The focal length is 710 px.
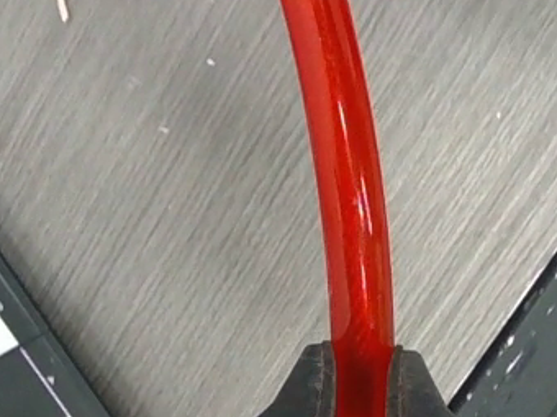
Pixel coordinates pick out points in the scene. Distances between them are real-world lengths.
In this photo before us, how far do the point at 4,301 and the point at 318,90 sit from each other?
0.218 meters

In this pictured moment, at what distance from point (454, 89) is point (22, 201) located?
191 millimetres

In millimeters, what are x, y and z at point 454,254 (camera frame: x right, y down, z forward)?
(79, 21, 311)

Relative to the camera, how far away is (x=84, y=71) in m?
0.311

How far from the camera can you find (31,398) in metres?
0.309

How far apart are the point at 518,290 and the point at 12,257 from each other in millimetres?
224

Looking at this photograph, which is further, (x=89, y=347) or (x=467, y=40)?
(x=89, y=347)

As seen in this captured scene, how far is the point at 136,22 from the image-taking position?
30.8 centimetres

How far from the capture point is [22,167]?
318mm

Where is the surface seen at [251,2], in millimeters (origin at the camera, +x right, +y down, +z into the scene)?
(-10, -85, 304)

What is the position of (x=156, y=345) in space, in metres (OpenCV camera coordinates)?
(-0.054, 0.062, 0.324)

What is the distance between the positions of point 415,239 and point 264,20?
0.113 meters

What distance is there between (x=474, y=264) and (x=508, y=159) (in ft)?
0.161

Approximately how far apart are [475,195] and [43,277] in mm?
193

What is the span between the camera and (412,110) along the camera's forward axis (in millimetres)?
305

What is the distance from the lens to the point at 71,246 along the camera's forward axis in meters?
0.321

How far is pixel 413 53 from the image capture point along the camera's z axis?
302 millimetres

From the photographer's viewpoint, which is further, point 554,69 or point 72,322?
point 72,322

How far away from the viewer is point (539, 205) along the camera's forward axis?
0.306 metres

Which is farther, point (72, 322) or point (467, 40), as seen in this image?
point (72, 322)

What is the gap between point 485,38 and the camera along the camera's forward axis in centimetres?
30.0
